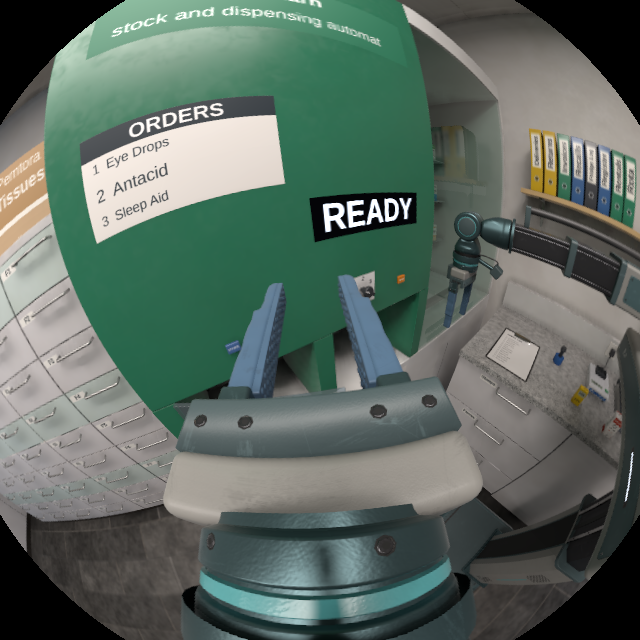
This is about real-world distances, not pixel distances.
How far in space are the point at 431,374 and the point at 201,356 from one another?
102.7 cm

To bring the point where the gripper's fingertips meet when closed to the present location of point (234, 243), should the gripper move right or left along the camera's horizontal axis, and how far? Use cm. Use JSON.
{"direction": "left", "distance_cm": 12.3}

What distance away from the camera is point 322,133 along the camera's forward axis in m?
0.29

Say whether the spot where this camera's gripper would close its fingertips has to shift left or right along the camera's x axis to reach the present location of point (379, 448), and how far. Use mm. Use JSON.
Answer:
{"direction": "right", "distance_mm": 21}

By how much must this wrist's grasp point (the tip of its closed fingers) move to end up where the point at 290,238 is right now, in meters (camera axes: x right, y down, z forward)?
(-0.043, -0.112, 0.190)

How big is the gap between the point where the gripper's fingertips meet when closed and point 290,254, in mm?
225

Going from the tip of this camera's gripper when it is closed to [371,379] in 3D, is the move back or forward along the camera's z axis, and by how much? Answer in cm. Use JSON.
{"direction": "back", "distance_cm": 8.8}

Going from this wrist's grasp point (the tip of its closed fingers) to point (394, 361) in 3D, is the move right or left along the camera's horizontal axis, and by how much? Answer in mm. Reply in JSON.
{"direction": "right", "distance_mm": 35}

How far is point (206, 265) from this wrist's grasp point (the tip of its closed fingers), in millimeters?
220

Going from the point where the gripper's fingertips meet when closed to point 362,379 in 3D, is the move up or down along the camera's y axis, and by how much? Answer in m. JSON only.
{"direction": "down", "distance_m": 0.047}

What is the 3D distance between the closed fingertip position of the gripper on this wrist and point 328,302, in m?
0.29

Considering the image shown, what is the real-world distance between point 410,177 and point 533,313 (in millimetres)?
1153

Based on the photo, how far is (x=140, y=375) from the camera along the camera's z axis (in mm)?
301

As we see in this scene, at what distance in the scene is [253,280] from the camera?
0.35m

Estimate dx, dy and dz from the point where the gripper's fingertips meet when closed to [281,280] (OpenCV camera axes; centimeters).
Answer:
(-6.0, -4.5, 21.5)

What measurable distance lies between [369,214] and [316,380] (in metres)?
0.42

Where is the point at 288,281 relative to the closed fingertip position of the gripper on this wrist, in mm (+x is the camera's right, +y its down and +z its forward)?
(-49, -45, 224)

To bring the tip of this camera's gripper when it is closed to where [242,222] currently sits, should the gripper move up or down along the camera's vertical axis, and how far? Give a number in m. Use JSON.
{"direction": "up", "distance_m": 0.123}

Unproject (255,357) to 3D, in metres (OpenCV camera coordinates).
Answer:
(-0.028, 0.016, 0.094)

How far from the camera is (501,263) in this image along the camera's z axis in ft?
3.33
